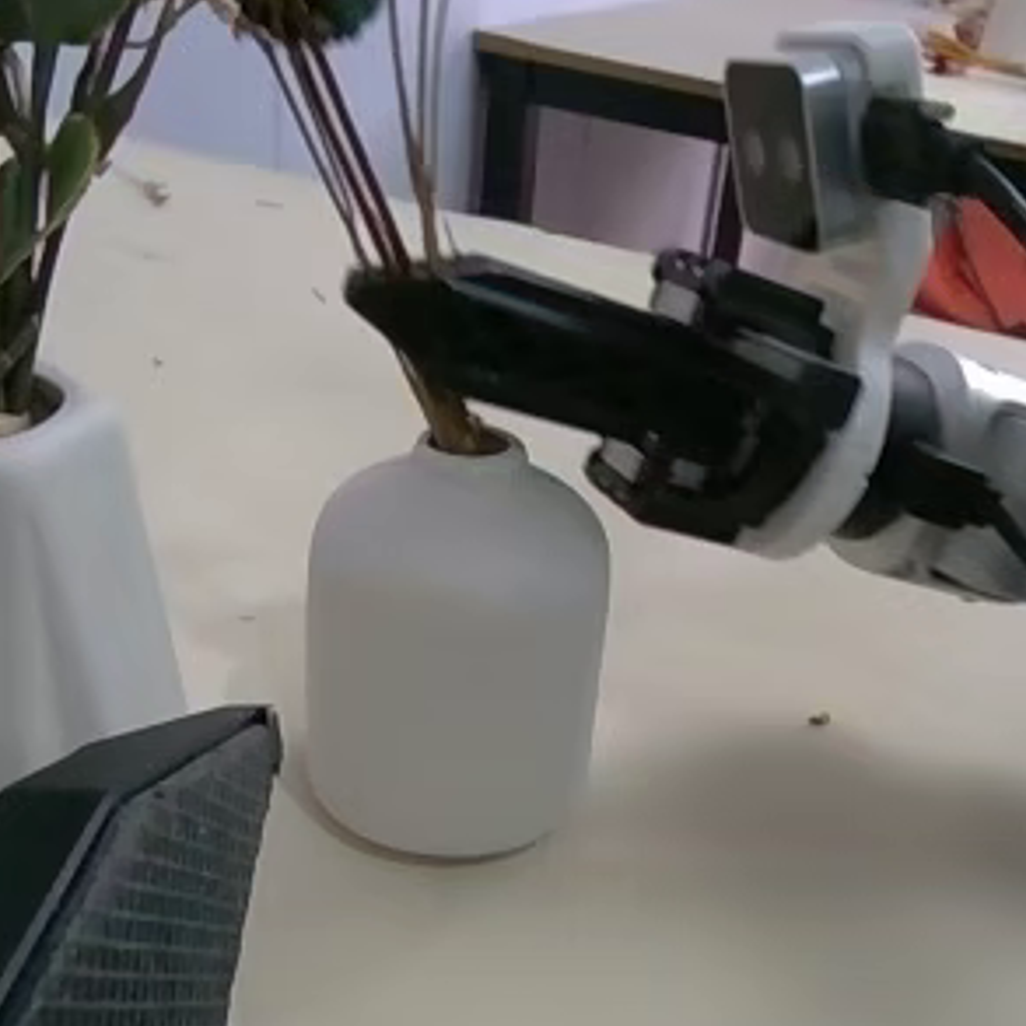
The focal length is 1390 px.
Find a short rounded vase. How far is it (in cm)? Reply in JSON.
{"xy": [449, 649], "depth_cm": 30.8}
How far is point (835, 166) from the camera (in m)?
0.30
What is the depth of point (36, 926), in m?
0.07
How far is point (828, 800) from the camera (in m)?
0.38
